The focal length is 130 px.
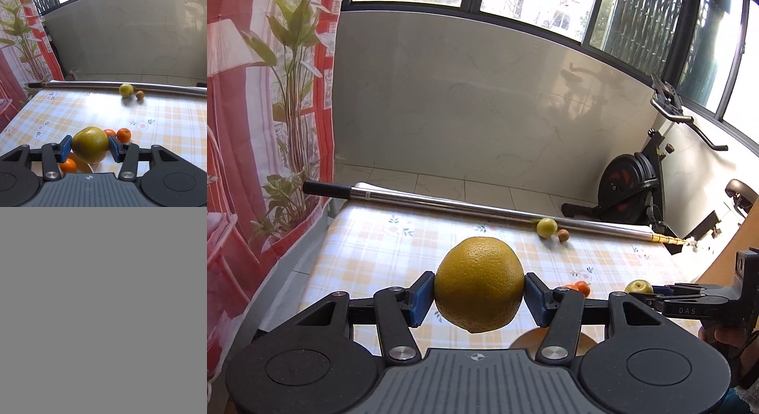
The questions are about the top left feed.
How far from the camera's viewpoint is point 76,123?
37.8 cm

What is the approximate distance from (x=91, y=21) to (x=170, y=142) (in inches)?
54.89

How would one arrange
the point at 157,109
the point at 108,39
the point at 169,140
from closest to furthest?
1. the point at 169,140
2. the point at 157,109
3. the point at 108,39

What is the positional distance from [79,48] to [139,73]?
0.789 metres

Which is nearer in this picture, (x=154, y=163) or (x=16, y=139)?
(x=154, y=163)

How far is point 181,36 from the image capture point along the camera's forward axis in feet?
3.217

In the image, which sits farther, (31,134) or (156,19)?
(156,19)

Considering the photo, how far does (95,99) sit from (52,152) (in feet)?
1.222

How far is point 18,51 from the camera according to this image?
2.313 ft

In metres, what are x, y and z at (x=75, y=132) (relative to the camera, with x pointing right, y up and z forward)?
(-0.078, -0.082, 0.350)

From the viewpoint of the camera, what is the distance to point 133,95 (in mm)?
424

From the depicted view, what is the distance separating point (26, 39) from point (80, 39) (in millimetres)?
802

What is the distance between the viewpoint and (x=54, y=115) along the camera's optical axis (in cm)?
42.8

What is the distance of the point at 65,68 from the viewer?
178.4 centimetres

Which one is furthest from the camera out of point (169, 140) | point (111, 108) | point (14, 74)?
point (14, 74)

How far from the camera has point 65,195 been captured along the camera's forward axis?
41mm

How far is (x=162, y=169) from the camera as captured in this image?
5.8 cm

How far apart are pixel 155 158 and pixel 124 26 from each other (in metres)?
1.366

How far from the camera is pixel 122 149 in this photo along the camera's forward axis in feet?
0.324

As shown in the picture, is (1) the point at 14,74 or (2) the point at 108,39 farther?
(2) the point at 108,39

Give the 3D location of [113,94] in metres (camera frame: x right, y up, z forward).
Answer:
(0.036, 0.033, 0.452)

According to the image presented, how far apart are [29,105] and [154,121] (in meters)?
0.514

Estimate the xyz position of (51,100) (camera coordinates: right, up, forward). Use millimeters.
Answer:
(-217, 12, 505)
